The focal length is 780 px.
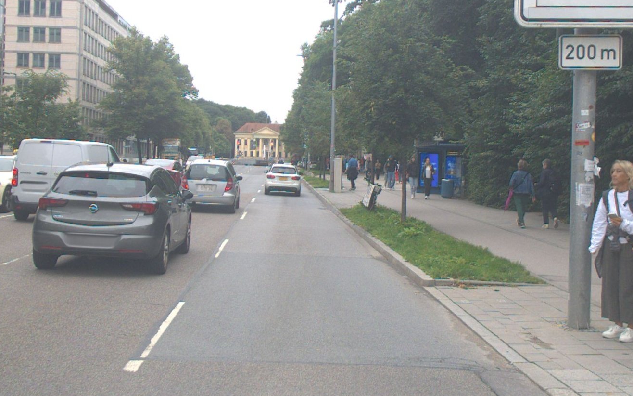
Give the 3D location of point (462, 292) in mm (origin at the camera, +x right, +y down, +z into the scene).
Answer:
(1826, 1129, 9833)

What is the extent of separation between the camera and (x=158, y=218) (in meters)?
9.86

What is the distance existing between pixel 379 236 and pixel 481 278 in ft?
19.9

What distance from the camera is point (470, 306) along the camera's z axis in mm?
8953

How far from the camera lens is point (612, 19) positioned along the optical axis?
750cm

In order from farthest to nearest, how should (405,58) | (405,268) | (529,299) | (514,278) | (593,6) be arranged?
(405,58)
(405,268)
(514,278)
(529,299)
(593,6)

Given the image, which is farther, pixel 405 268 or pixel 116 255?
pixel 405 268

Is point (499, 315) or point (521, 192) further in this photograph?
point (521, 192)

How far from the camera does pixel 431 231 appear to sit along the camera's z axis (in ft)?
57.6

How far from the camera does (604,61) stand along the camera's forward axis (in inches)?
302

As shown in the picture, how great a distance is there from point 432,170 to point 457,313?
25531mm

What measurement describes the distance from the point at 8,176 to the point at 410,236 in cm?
878

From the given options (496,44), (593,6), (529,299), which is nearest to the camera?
(593,6)

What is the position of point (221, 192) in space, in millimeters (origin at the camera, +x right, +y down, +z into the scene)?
(-2817, -140, 23148)

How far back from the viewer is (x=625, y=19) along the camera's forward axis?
24.6 ft

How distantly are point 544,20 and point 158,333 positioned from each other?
4648 millimetres

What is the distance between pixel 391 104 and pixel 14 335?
42.2 ft

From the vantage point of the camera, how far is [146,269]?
10.2 m

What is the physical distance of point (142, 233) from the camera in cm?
966

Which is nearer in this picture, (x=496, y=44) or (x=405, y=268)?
(x=405, y=268)

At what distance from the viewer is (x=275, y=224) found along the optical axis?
19751 millimetres

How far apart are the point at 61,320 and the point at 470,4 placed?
92.5ft

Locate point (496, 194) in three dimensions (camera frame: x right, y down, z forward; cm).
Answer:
(671, -14, 2908)
